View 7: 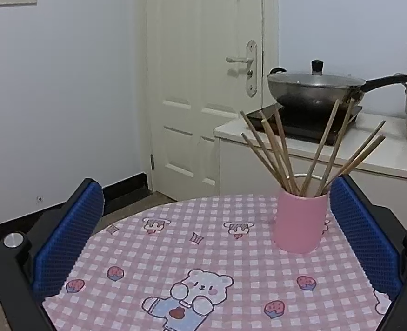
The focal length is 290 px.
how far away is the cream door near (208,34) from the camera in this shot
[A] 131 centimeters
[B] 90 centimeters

A

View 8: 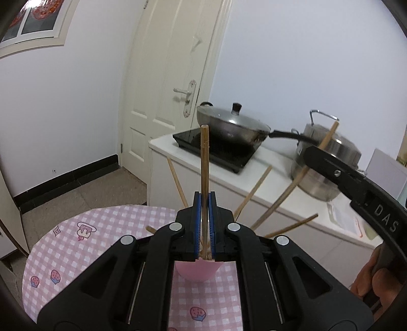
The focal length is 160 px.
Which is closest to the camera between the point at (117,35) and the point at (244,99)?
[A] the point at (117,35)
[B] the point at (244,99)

B

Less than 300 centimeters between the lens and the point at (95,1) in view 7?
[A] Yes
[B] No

A

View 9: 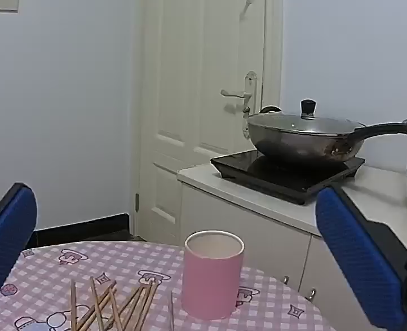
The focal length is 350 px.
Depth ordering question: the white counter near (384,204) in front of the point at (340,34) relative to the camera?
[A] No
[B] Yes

B

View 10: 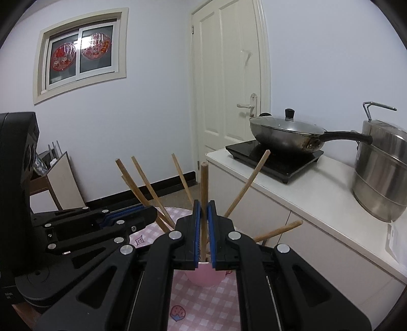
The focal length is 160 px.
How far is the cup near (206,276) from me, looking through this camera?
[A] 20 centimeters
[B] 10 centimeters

A

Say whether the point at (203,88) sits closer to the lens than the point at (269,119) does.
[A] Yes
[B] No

B

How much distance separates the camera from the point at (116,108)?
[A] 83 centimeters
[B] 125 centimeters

B

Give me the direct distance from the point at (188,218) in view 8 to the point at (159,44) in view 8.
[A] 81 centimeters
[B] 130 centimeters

B

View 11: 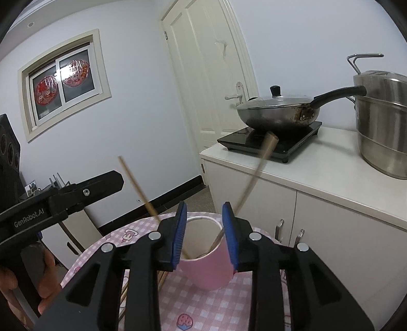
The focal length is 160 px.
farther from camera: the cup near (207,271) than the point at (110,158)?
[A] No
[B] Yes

A

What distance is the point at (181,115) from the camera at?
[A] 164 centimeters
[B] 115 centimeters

A

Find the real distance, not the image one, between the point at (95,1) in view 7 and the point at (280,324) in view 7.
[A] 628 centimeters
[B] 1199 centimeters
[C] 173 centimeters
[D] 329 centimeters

C

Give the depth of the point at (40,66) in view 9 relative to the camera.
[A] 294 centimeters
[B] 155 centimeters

B

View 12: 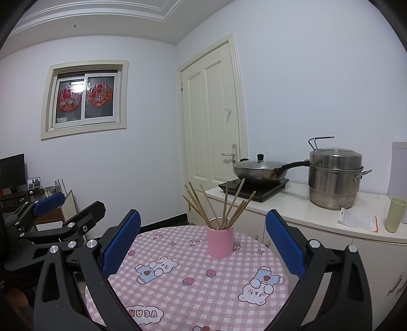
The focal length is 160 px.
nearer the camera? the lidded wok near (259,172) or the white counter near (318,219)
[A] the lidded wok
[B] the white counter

B

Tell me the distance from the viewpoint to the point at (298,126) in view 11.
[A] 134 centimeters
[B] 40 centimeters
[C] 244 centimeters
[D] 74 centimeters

B

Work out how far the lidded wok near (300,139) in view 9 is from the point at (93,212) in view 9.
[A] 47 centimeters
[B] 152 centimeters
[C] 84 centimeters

B

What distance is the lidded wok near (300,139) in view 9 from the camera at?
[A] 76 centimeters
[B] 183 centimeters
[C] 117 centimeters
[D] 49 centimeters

A

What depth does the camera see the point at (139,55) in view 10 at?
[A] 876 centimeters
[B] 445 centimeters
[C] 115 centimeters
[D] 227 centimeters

C

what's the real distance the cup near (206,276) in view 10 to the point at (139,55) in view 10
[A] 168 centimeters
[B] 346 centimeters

A

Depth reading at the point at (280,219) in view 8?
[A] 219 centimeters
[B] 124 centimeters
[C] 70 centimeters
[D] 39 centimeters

D

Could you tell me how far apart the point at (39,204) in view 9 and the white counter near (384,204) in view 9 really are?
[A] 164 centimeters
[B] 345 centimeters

A

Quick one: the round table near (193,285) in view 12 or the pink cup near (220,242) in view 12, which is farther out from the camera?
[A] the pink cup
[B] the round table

A

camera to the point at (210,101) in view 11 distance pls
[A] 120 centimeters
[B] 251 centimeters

A

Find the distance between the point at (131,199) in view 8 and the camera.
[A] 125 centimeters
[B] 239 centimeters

A

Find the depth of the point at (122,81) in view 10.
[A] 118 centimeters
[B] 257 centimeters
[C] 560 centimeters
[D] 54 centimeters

A

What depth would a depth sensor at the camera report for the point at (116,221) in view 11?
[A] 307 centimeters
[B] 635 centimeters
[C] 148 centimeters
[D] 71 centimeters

C

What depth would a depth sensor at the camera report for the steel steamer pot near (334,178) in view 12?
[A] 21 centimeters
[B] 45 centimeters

B

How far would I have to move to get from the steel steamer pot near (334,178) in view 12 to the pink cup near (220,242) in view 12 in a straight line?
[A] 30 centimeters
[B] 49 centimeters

B

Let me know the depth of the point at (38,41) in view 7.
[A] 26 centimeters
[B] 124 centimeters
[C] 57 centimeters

B

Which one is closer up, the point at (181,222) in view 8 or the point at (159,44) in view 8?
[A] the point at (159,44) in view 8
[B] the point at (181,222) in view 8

B

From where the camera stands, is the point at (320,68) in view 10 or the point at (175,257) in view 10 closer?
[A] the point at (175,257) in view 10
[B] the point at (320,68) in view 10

A

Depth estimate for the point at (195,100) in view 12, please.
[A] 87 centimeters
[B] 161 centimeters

B

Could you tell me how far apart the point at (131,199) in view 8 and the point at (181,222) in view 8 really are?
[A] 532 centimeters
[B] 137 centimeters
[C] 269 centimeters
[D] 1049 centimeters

B

